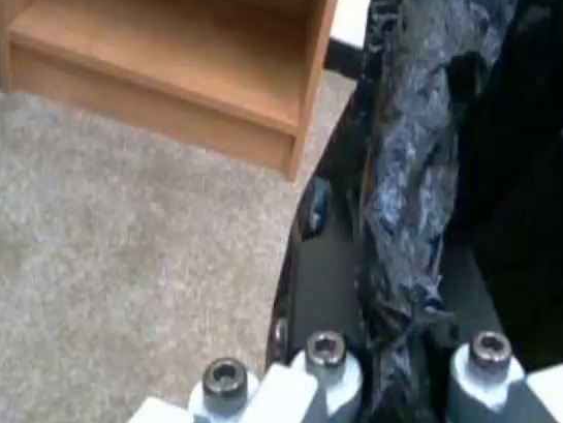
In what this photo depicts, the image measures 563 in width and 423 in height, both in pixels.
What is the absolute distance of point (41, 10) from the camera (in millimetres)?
698

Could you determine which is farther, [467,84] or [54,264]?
[54,264]

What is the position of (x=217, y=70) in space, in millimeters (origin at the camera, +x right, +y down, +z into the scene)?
(-86, -147, 723)

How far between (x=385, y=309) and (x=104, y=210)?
53.9cm

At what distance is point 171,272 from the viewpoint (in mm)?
556

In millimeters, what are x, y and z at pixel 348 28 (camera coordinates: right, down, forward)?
(131, -260, 957)

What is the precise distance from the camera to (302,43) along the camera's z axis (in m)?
0.852

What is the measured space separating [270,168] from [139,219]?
202 millimetres

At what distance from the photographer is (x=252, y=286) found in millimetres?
573

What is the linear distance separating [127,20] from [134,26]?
1.3 cm

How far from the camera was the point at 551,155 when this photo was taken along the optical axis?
0.200 m

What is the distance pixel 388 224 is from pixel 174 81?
2.001ft

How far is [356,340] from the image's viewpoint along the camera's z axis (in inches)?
3.90

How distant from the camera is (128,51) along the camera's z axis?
0.694 meters

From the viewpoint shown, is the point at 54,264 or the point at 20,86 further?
the point at 20,86

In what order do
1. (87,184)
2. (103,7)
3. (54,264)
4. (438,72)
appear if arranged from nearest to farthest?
(438,72)
(54,264)
(87,184)
(103,7)

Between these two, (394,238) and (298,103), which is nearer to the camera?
(394,238)

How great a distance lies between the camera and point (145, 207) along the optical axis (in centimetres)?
60.9

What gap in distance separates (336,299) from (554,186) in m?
0.145

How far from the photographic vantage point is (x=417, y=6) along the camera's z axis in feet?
0.397

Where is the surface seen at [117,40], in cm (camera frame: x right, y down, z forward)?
(-21.6, -17.1, 70.4)

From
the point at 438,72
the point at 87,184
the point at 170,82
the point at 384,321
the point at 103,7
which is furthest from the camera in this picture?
the point at 103,7

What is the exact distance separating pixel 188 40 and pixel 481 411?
72.1 cm
